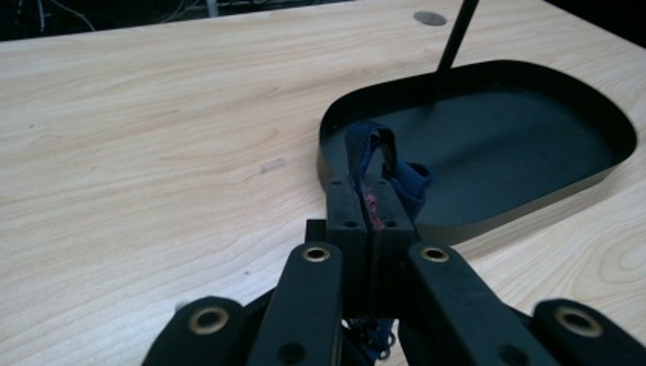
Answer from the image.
How long would a straight line from point (98,180) to point (230,250) be? Give it in millimetres. Answer: 119 millimeters.
How far back from point (98,180) is point (346,32) along the optical axis? Give it in millimetres. Answer: 186 millimeters.
What's the camera's distance to point (230,250)? Give it in millimetres. Answer: 216 millimeters.
Does point (258,246) appear deeper in the image than point (419,305)? True or false? Answer: True.
I want to know how far point (122,327) is from the camera. Give it in millimetres. Answer: 181 millimeters.
What's the distance from my viewpoint to point (474,314)? Give it in millimetres. Answer: 54 millimeters.
How far off is point (258,246) from point (122,327)? Give it in millimetres. Answer: 87 millimeters.
